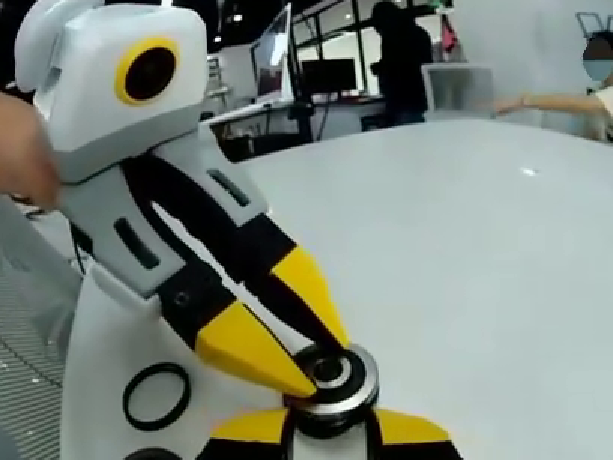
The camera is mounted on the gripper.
distance camera to point (550, 188) (mm) ... 321
measured depth of point (271, 163) (mm) ... 598
point (460, 290) range from camera (mm) ... 182
